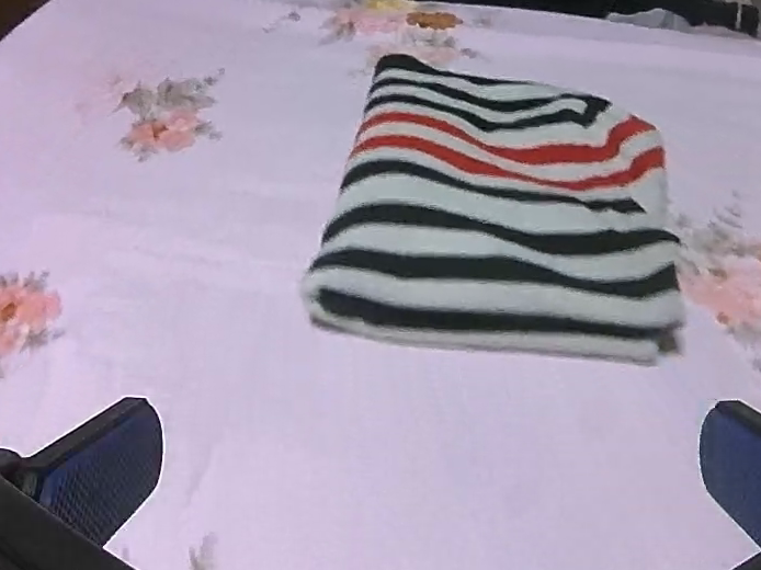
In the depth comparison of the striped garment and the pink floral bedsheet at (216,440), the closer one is the pink floral bedsheet.
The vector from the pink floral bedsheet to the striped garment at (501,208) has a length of 24.1 cm.
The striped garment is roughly 23.9 cm across.
